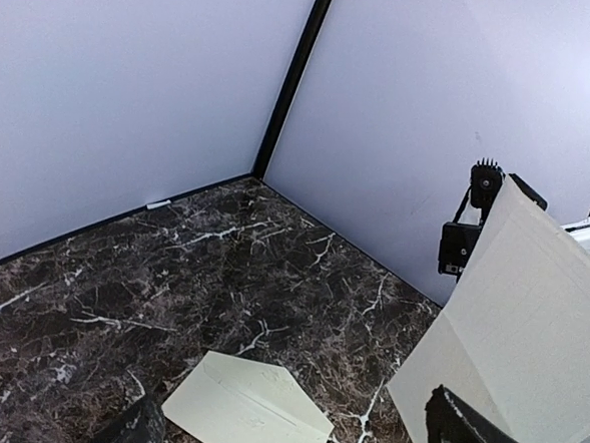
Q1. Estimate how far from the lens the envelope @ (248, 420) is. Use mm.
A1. 413 mm

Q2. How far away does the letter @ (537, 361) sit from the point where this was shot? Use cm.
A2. 14.8 cm

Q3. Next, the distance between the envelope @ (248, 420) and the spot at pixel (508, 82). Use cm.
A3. 81.7 cm

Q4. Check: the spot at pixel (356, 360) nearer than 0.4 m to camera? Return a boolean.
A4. False

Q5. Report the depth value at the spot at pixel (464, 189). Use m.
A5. 0.753 m

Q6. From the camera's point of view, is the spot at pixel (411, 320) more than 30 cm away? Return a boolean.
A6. True

